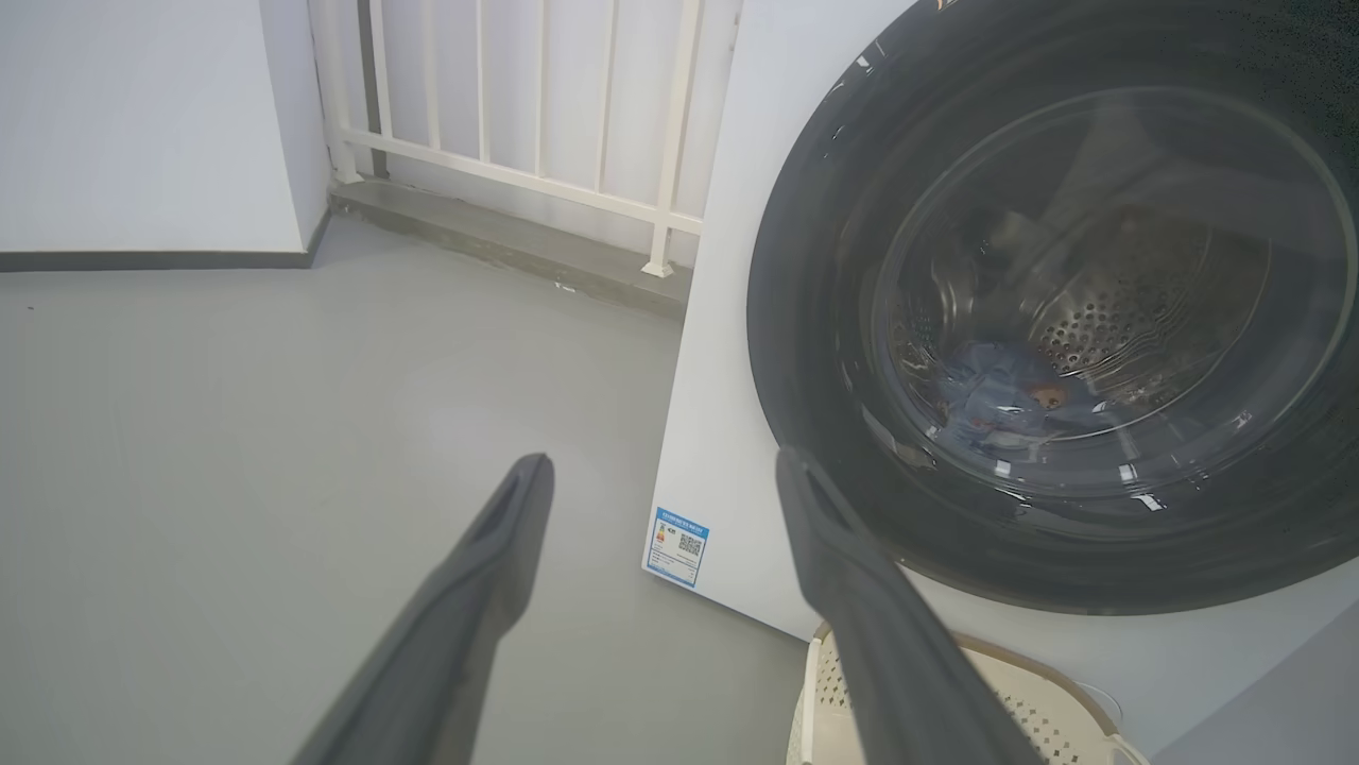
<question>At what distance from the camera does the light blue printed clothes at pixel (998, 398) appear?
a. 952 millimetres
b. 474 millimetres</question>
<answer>b</answer>
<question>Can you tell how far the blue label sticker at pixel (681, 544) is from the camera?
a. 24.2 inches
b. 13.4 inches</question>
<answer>a</answer>
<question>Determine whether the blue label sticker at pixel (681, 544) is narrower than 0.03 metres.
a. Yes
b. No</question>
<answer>b</answer>
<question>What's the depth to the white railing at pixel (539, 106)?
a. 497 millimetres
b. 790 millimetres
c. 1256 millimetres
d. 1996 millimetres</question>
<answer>c</answer>
